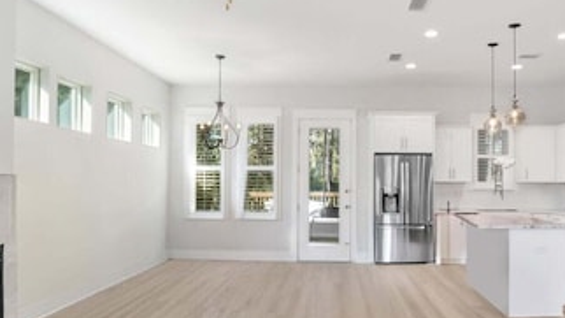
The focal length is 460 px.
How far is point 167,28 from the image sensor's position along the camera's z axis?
213 inches

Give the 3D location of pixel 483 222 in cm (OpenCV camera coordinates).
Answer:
(213, 66, 459)

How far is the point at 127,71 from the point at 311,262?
3.92 metres

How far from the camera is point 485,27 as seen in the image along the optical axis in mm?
4872

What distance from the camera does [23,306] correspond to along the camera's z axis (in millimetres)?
4352

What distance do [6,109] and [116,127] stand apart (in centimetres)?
298

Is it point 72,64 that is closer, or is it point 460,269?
point 72,64

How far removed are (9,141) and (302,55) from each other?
355 cm

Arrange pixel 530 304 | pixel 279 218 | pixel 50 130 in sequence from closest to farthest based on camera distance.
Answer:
pixel 530 304
pixel 50 130
pixel 279 218

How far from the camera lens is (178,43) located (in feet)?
19.4

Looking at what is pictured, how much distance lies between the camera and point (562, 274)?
4123 millimetres

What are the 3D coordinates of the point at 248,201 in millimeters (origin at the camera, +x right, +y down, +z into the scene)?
(-526, 738, 7938)

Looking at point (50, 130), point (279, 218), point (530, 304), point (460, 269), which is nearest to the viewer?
point (530, 304)

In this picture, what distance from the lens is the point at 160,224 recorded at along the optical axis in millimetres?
7807

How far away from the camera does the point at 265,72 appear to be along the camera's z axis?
7.18m

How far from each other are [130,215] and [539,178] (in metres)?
6.25

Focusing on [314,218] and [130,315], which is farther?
[314,218]

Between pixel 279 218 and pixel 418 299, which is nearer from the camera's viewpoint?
pixel 418 299

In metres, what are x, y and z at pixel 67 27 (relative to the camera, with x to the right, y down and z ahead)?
(-2.17, -1.33, 5.36)

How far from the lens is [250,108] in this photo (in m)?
8.07

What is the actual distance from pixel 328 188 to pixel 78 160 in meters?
3.83

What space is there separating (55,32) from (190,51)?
1.56m

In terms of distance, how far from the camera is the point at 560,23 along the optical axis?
4.67 meters
